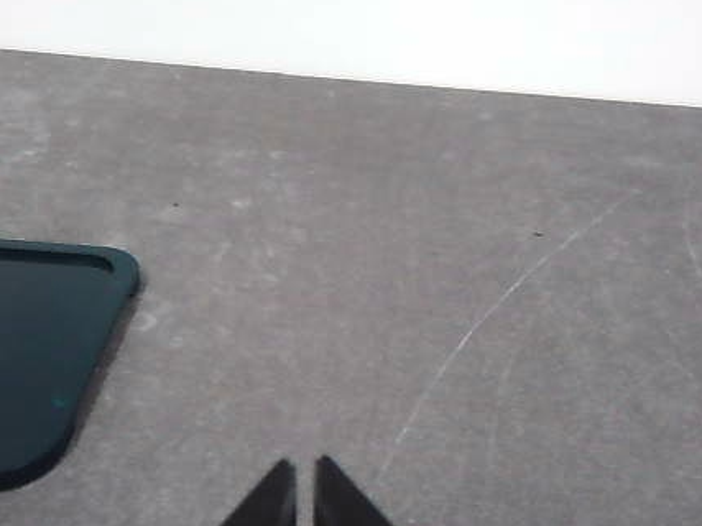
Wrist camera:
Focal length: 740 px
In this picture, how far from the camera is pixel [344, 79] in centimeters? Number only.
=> 69.5
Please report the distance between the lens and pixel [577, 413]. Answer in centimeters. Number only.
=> 32.2
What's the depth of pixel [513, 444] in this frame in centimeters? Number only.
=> 30.0
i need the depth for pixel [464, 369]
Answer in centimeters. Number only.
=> 34.0
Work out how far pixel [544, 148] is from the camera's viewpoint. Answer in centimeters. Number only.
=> 59.5
